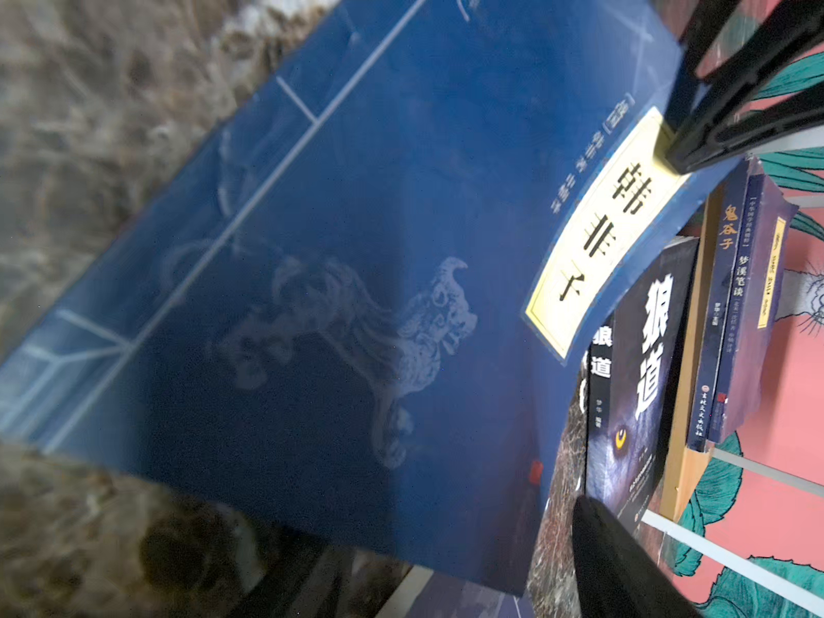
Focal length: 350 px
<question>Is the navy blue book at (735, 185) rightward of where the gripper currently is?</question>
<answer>yes</answer>
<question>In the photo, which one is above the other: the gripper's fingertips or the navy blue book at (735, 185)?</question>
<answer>the navy blue book at (735, 185)</answer>
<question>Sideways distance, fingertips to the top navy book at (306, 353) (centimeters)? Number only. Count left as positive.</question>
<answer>+3.2</answer>
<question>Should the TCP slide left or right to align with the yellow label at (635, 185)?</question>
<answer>right</answer>
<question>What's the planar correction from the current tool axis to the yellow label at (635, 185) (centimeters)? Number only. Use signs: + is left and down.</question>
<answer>(-7.0, -7.1)</answer>
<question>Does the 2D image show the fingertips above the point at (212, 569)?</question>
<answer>yes</answer>
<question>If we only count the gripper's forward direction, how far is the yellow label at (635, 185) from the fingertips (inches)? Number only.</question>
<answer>3.2</answer>
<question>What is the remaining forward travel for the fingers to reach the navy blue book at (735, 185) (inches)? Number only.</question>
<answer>7.7</answer>
